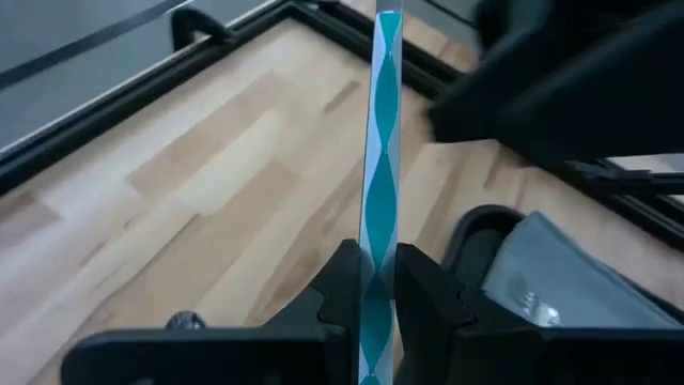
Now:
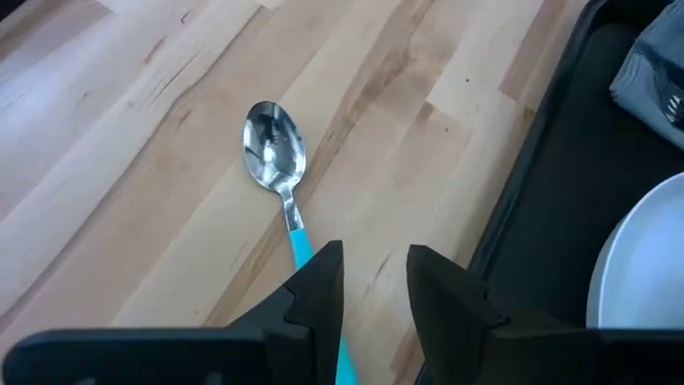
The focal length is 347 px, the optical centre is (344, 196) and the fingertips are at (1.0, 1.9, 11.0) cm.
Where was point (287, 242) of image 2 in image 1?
out of view
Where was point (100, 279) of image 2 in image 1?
out of view
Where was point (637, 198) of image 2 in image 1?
out of view
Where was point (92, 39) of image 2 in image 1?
[35, 243]
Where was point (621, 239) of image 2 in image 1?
out of view
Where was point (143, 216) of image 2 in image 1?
out of view
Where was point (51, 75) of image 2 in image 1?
out of view
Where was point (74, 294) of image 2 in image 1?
out of view
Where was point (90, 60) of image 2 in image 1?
[27, 263]
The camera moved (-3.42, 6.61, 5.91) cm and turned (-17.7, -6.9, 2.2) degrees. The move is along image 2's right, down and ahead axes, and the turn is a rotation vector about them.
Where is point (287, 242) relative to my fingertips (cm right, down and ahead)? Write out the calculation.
In image 1: out of view, so can't triangulate
Depth ≈ 21.9 cm
Right of the camera = (x - centre x) × depth / focal length = (287 - 344) × 21.9 / 347 = -3.6 cm
Down from the camera = (y - centre y) × depth / focal length = (242 - 196) × 21.9 / 347 = 2.9 cm
Offset = (right, down, depth) - fingertips = (-3.6, 2.9, 21.9) - (1.0, 1.9, 11.0) = (-4.6, 1.0, 10.9) cm
Between the fingers? no
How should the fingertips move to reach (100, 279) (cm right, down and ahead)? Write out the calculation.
In image 1: out of view, so can't triangulate
Depth ≈ 20.0 cm
Right of the camera ≈ -14.2 cm
Down from the camera ≈ 4.9 cm
Offset = (right, down, depth) - fingertips = (-14.2, 4.9, 20.0) - (1.0, 1.9, 11.0) = (-15.2, 3.0, 9.0) cm
Between the fingers? no
